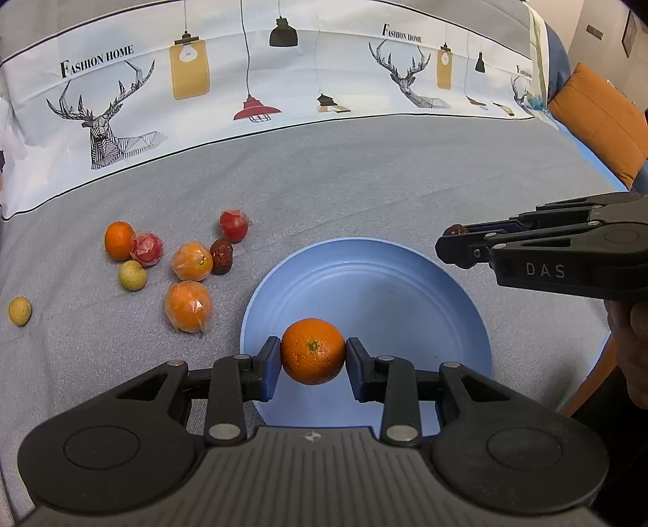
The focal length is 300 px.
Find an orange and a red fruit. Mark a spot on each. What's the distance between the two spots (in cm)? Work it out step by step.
Orange: pixel (314, 350), depth ≈ 14.7 cm
Red fruit: pixel (145, 246), depth ≈ 24.4 cm
Offset across the image ≈ 16.7 cm
Depth offset = 24.4 − 14.7 = 9.7 cm
Straight-line distance = √(offset across the image² + depth offset²) = √(16.7² + 9.7²) = 19.3 cm
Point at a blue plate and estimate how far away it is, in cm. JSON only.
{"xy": [379, 291], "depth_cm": 27.1}
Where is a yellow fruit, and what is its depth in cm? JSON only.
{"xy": [133, 277], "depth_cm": 23.2}
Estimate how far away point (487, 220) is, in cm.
36.6
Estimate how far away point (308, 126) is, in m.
0.441
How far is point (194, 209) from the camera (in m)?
0.310
